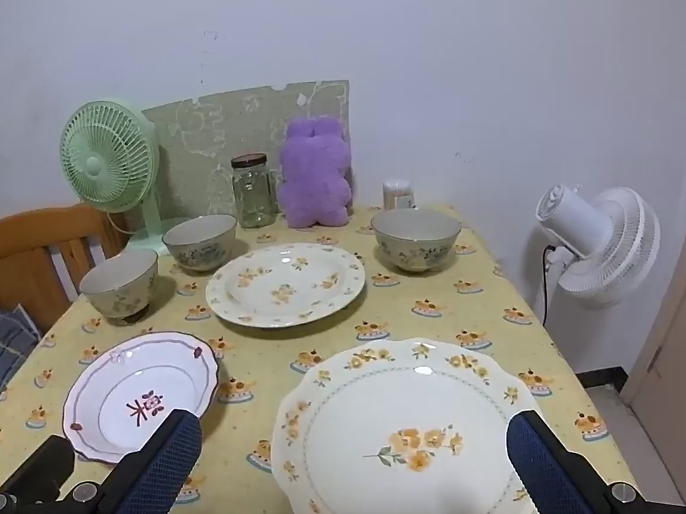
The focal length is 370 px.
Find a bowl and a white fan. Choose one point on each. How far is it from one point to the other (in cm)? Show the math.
Bowl: at (401, 240), depth ≈ 46.1 cm
White fan: at (609, 237), depth ≈ 60.6 cm
Gap across the image ≈ 46.5 cm
Depth gap = 60.6 - 46.1 = 14.5 cm
Straight-line distance = sqrt(gap across the image^2 + depth gap^2) = sqrt(46.5^2 + 14.5^2) = 48.7 cm
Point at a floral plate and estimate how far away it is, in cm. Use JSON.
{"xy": [391, 463], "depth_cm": 26.8}
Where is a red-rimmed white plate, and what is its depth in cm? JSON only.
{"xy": [153, 374], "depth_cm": 35.2}
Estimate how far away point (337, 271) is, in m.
0.492
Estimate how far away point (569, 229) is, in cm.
62.7
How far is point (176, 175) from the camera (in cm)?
71.1
